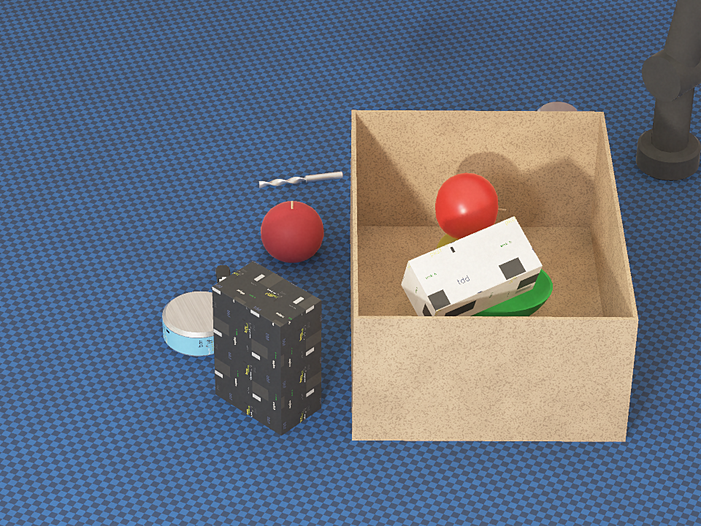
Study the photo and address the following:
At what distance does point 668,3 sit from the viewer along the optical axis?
3321 mm

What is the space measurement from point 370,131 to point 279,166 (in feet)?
0.738

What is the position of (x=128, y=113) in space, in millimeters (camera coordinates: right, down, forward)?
(-293, -197, 3079)

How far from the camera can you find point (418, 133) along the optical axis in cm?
279.6

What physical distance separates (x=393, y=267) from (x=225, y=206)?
24.4 centimetres

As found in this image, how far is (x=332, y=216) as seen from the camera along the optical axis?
9.508ft

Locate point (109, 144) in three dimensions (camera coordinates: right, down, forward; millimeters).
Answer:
(-312, -153, 3021)

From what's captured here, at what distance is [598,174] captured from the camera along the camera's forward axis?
9.165 ft

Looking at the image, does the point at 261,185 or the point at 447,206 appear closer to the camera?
the point at 447,206

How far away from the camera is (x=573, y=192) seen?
9.347 feet

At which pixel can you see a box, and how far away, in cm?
(267, 347), 250.9 cm

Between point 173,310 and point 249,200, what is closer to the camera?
point 173,310

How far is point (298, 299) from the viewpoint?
2512 mm

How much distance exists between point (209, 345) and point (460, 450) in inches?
12.67

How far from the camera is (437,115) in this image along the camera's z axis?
9.123 feet

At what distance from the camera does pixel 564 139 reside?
9.194 ft

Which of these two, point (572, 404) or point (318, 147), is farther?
point (318, 147)

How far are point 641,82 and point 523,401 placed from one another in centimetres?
76.5
